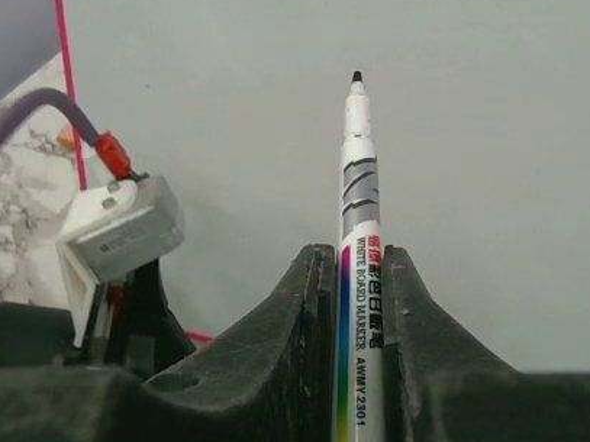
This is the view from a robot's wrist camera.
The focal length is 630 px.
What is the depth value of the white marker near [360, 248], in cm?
13.9

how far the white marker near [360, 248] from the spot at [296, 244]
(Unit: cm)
24.5

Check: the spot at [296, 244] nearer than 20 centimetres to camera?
No.

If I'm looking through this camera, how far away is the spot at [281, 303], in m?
0.105

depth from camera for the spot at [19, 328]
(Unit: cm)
31.3

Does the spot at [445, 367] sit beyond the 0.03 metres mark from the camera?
Yes.

